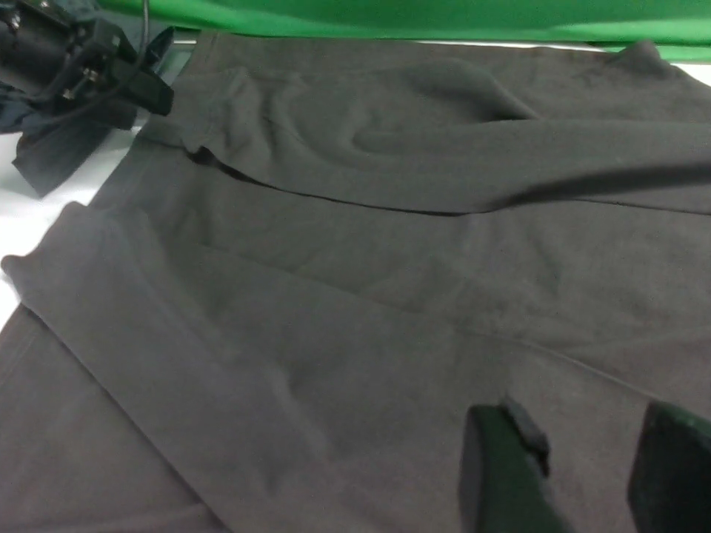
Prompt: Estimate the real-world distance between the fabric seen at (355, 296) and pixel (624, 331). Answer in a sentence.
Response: Pixel (624, 331) lies at a distance from the fabric seen at (355, 296) of about 16.1 centimeters.

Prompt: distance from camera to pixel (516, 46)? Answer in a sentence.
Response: The estimated depth of pixel (516, 46) from the camera is 56.9 centimeters.

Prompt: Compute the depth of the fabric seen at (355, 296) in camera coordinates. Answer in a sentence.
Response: The estimated depth of the fabric seen at (355, 296) from the camera is 43.9 centimeters.

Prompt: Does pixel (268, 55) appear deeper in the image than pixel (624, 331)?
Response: Yes.

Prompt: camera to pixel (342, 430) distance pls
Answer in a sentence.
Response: The camera sees pixel (342, 430) at a depth of 38.5 centimeters.

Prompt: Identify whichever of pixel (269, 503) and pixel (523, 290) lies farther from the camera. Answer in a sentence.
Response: Measured from the camera, the farther of pixel (269, 503) and pixel (523, 290) is pixel (523, 290).

